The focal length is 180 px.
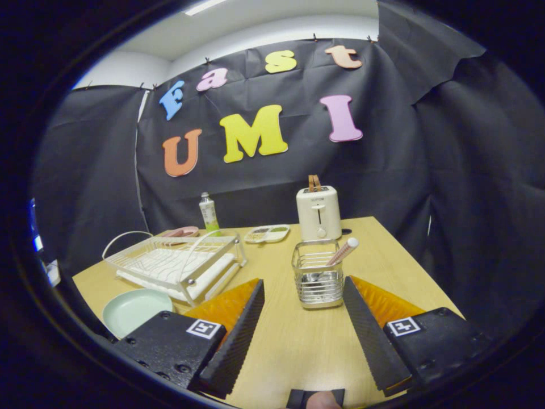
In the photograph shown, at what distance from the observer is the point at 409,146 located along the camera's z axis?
62.7cm

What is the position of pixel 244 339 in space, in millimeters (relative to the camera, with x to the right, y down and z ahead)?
(-21, 88, 76)

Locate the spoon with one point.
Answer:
[339, 254]

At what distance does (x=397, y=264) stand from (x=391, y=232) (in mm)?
536

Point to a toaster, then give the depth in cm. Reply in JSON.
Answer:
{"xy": [319, 212], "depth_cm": 48.8}

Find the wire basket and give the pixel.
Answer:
(317, 274)

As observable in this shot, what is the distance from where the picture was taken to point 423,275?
223 millimetres

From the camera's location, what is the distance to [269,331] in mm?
203

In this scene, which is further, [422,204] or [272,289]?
[422,204]

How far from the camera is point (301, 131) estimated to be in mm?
794

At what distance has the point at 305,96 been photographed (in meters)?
0.758

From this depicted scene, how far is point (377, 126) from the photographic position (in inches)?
26.93

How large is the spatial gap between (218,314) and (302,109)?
93.2 cm

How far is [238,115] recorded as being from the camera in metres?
0.860

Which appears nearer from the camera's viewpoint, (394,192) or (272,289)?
(272,289)

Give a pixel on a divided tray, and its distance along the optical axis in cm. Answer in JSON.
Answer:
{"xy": [267, 233], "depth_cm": 68.2}

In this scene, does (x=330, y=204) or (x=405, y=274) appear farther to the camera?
(x=330, y=204)

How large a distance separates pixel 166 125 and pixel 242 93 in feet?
1.902

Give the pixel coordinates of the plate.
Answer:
(133,309)

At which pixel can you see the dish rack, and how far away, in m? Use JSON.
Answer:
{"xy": [176, 264], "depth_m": 0.449}

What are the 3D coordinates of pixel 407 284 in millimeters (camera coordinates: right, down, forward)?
(227, 161, 221)

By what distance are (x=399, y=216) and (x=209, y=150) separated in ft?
3.451

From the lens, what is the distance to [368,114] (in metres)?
0.684
